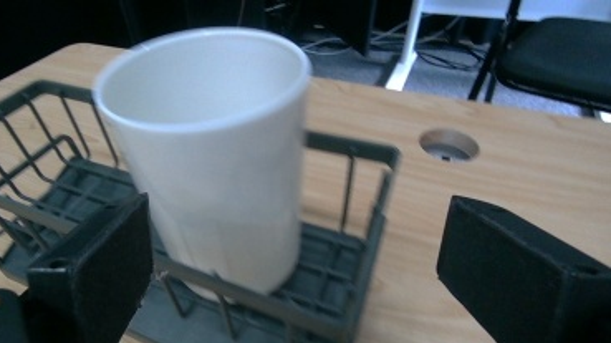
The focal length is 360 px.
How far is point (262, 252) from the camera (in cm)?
14.9
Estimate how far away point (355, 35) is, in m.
1.630
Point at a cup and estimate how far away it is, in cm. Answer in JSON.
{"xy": [199, 95], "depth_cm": 16.3}
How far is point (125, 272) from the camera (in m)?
0.078
